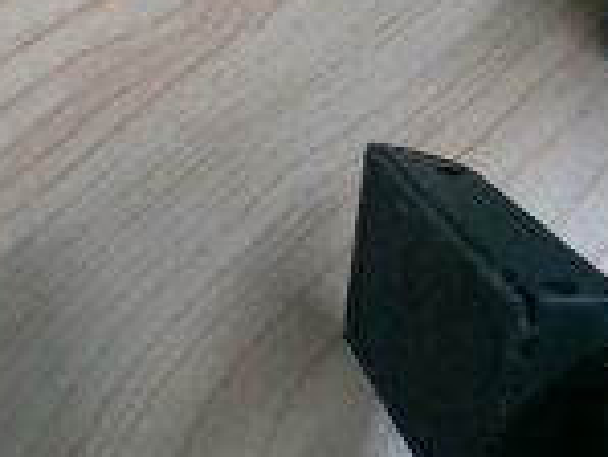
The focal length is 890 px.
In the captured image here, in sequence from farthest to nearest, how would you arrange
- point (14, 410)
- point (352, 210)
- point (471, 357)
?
1. point (352, 210)
2. point (14, 410)
3. point (471, 357)

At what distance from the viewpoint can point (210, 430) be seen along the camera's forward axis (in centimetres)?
10.5

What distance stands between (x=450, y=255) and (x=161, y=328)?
0.043m

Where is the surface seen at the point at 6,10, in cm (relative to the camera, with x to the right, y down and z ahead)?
(-4.4, -3.3, 12.6)

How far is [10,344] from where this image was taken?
0.103m

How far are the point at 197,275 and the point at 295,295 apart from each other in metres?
0.013

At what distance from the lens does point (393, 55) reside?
0.454 feet

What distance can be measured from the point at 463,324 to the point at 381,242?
0.057 feet

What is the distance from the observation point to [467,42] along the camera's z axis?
0.143m

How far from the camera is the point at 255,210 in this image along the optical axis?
0.395ft

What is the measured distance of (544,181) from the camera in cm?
13.3

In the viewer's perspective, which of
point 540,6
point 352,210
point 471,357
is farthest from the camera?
point 540,6

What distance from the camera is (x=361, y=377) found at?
0.113 metres

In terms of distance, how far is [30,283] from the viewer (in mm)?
107

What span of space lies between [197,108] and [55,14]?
26 mm

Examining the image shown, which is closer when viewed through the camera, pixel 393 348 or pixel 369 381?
pixel 393 348

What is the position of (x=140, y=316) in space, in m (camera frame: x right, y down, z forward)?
(-0.020, 0.011, 0.109)

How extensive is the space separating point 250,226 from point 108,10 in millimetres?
41

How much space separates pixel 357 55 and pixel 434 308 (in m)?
0.063

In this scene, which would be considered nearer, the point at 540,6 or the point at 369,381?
the point at 369,381

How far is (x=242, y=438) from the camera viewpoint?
105 millimetres

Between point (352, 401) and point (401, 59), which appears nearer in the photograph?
point (352, 401)

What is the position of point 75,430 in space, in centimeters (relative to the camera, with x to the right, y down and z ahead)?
(-2.6, 2.4, 10.0)
